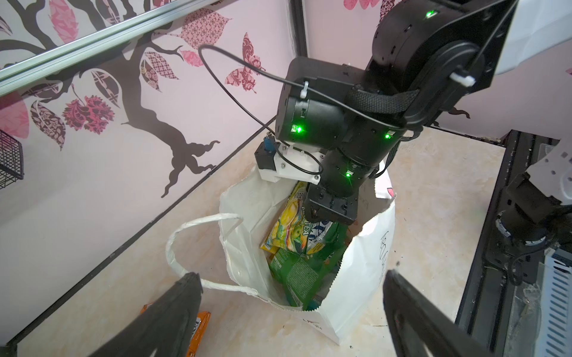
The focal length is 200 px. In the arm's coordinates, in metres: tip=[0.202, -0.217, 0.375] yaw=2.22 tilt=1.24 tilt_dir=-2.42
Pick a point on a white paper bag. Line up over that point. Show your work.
White paper bag: at (365, 271)
Going straight down, the gripper lands at: (331, 351)
Gap right in the image ≈ 0.060 m
Gap up in the image ≈ 0.054 m
Image right, in the arm's axes = (cos(yaw), sin(yaw)) = (cos(2.22), sin(2.22)) = (-0.605, 0.797)
Image up, in the arm's axes = (-sin(yaw), cos(yaw)) = (-0.797, -0.605)
Move = gap right * image right + gap up * image up = 0.060 * (-0.605, 0.797) + 0.054 * (-0.797, -0.605) = (-0.079, 0.015) m
Goal = tip + move = (0.202, -0.217) + (-0.079, 0.015) = (0.123, -0.202) m
Length of the move = sqrt((-0.079)^2 + 0.015^2) = 0.080 m
Lined up before moving (within 0.02 m)? 0.080 >= 0.02, so no
